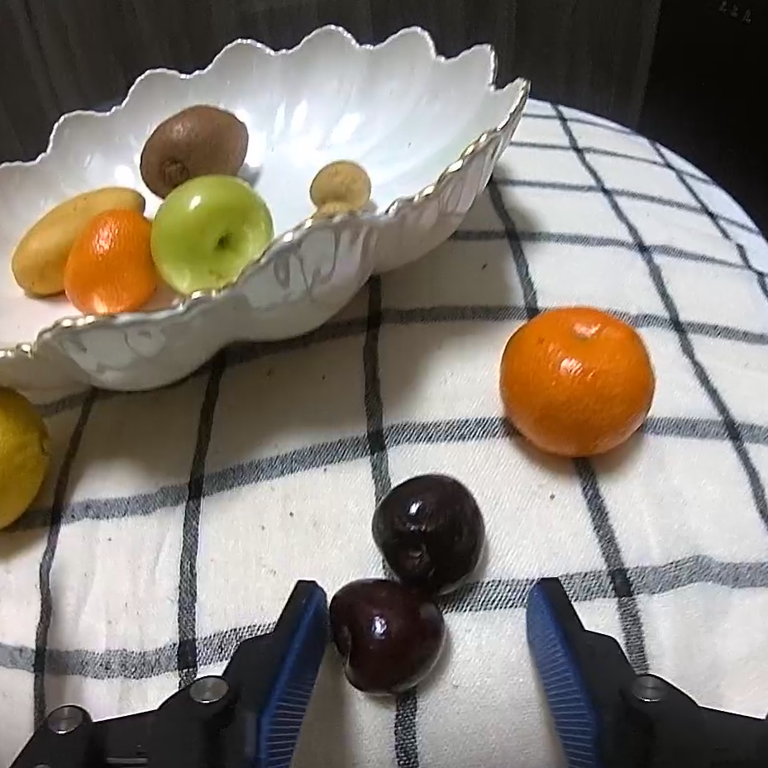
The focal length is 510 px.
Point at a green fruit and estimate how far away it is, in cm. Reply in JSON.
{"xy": [213, 226], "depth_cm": 15.4}
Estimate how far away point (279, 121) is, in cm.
25.9
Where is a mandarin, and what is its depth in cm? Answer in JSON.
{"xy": [576, 371], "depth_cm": 13.0}
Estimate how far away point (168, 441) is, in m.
0.162
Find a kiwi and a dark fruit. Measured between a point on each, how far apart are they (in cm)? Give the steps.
Kiwi: at (204, 140), depth: about 19.4 cm
Dark fruit: at (388, 632), depth: about 10.7 cm
Offset across the image: about 21.6 cm
Depth offset = 19.4 - 10.7 = 8.7 cm
Total distance = sqrt(offset across the image^2 + depth offset^2) = sqrt(21.6^2 + 8.7^2) = 23.3 cm
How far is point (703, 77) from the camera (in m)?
0.465
